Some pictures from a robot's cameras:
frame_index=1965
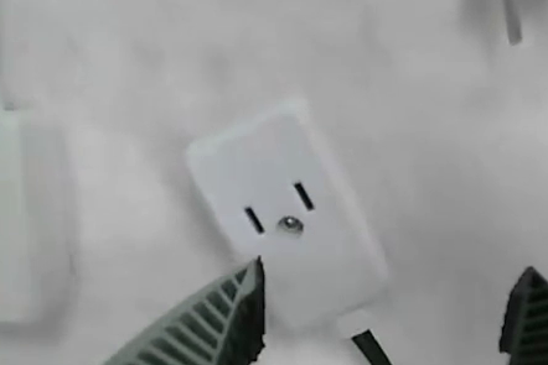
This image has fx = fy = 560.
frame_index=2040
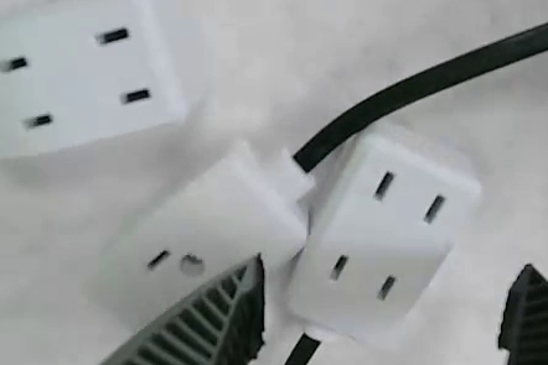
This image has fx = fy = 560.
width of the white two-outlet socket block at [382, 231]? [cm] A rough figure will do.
3
